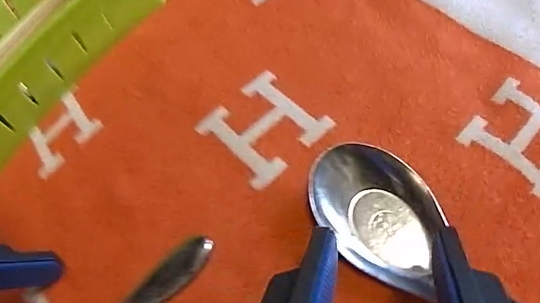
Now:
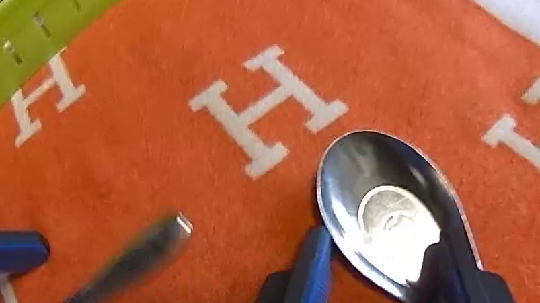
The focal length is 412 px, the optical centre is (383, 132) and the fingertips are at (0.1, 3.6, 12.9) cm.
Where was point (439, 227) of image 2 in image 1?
[419, 221]
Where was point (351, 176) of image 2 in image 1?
[338, 183]
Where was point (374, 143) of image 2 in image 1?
[355, 155]
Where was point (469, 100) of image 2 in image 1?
[444, 106]
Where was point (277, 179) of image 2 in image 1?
[279, 189]
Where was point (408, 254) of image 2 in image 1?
[396, 246]
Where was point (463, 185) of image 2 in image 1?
[441, 182]
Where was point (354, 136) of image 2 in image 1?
[339, 149]
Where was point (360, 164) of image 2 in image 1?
[344, 173]
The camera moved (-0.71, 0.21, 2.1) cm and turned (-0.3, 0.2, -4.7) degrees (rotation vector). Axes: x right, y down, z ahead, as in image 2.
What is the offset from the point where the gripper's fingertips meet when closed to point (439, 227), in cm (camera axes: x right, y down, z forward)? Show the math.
Same point in image 1: (419, 221)
Lens distortion: small
Without the rotation = (419, 221) rotated by (0.3, -0.2, 4.7) degrees = (410, 221)
Disparity in x = 410 − 439 = -29 px
Pixels from centre = 410 − 383 = 27 px
Depth = (focal length × move right − pixels from centre × move ahead) / disparity = (412 × (-0.71) − 27 × 2.1) / (-29) = (-292.52 − 56.7) / (-29) = -349.22 / (-29) = 12.0 cm
Right of the camera = (x − centre x) × depth / focal length = (439 − 383) × 12.0 / 412 = 1.6 cm
Down from the camera = (y − centre y) × depth / focal length = (227 − 132) × 12.0 / 412 = 2.8 cm
Offset = (right, down, depth) − fingertips = (1.6, 2.8, 12.0) − (0.1, 3.6, 12.9) = (1.5, -0.8, -0.9) cm
If I closed now, would that point be between the fingertips? yes
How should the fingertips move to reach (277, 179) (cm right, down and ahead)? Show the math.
Same point in image 1: (279, 189)
Lens distortion: small
Without the rotation = (279, 189) rotated by (0.3, -0.2, 4.7) degrees = (273, 178)
Disparity in x = 273 − 277 = -4 px, too small to triangulate
Estimated depth ≈ 13.8 cm
Right of the camera = (x − centre x) × depth / focal length = (277 − 383) × 13.8 / 412 = -3.6 cm
Down from the camera = (y − centre y) × depth / focal length = (179 − 132) × 13.8 / 412 = 1.6 cm
Offset = (right, down, depth) − fingertips = (-3.6, 1.6, 13.8) − (0.1, 3.6, 12.9) = (-3.7, -2.0, 0.9) cm
If I closed now, would that point be between the fingertips? maybe
